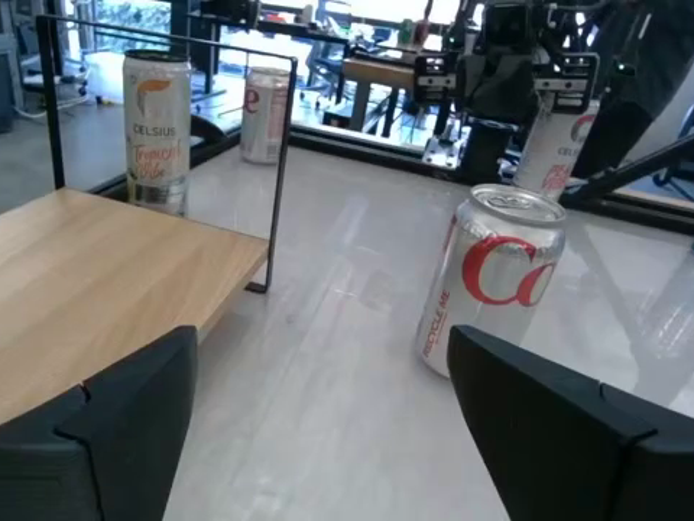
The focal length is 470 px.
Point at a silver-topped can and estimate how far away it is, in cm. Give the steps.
Position in the image: (155, 71)
Endpoints: (126, 132), (188, 132)
Size in the image = 188 − 126 = 62 px
Real size ≈ 5.3 cm
Distance = focal length × real size ÷ size in the image = 470 × 5.3 ÷ 62 = 40.2 cm
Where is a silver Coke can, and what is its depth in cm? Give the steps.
Position in the image: (505, 238)
Endpoints: (438, 268), (540, 300)
Size in the image = √((540 − 438)² + (300 − 268)²) = 107 px
Real size ≈ 6.0 cm
Distance = focal length × real size ÷ size in the image = 470 × 6.0 ÷ 107 = 26.4 cm
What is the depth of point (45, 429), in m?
0.06
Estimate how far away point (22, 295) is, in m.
0.25
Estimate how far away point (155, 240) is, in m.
0.32
